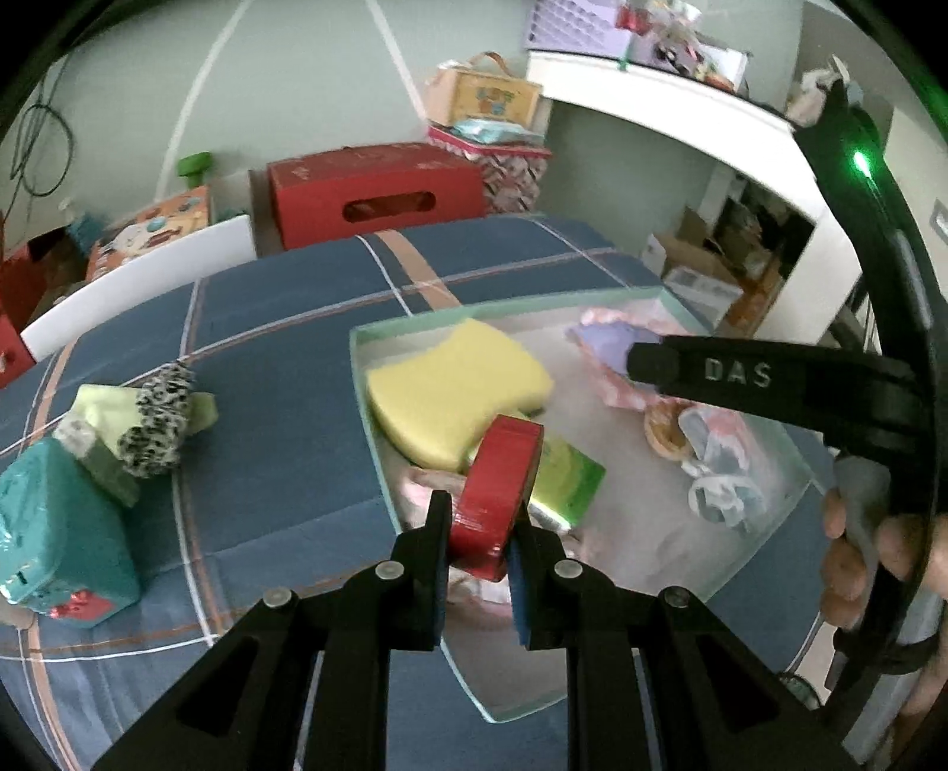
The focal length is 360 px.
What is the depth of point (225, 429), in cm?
19.9
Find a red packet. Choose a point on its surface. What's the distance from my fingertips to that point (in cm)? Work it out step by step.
Where the fingertips would meet: at (471, 503), depth: about 13.1 cm
Red packet: at (498, 493), depth: about 9.2 cm
Ahead = object depth - fingertip depth = 9.2 - 13.1 = -3.9 cm
Right of the fingertips: about 0.7 cm
Down from the fingertips: about -1.3 cm
Distance = sqrt(ahead^2 + right^2 + down^2) = sqrt((-3.9)^2 + 0.7^2 + (-1.3)^2) = 4.2 cm
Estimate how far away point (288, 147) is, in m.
0.502
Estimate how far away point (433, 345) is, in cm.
25.5
